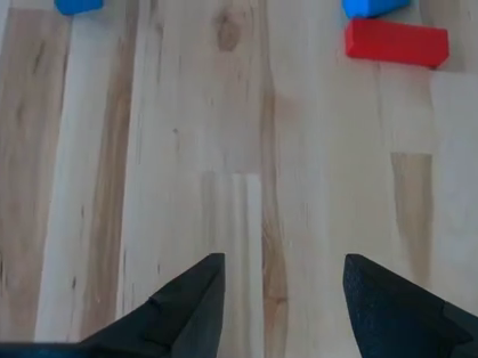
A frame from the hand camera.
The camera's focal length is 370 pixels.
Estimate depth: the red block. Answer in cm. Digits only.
27.3
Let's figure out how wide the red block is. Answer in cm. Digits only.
2.8
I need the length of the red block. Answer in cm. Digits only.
7.9
